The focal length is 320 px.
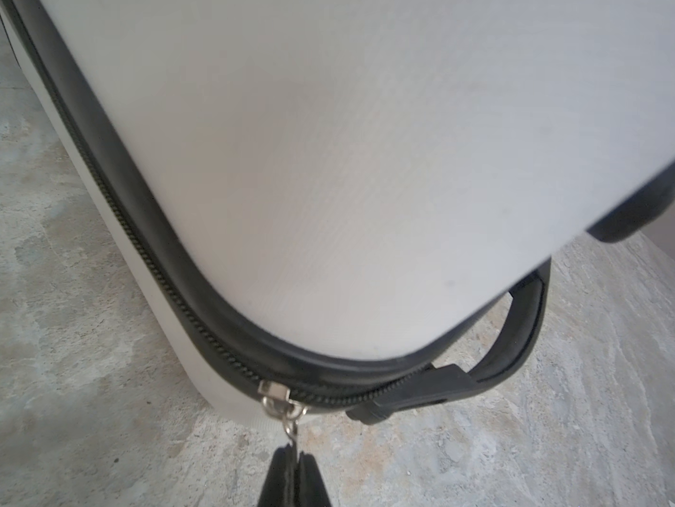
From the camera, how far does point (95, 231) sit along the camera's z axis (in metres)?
0.192

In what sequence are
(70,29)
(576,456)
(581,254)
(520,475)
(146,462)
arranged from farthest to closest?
1. (581,254)
2. (576,456)
3. (520,475)
4. (146,462)
5. (70,29)

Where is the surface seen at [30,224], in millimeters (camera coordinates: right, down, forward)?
(-192, -17, 176)

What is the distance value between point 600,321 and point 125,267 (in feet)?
1.493

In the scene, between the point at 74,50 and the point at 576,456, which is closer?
the point at 74,50

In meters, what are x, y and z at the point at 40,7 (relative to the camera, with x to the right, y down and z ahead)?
(-0.079, -0.061, 0.079)

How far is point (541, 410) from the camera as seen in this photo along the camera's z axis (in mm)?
272

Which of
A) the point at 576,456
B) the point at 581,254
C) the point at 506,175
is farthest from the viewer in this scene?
the point at 581,254

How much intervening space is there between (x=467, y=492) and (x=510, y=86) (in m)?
0.229

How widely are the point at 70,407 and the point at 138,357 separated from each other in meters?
0.037

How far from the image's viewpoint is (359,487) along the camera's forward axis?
17.6cm

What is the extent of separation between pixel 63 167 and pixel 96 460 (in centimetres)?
18.8

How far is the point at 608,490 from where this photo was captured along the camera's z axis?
254 mm

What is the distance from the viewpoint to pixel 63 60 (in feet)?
0.253

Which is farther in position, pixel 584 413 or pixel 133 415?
pixel 584 413

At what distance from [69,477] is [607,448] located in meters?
0.367

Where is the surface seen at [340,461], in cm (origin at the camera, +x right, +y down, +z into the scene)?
(0.1, 11.1, 17.9)

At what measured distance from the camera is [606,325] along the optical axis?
14.99 inches

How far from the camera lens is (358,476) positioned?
0.179 m

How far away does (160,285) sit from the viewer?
3.02 inches

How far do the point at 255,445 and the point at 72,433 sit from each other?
8.9cm

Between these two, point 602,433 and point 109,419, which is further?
point 602,433

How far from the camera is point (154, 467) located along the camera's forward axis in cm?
13.8
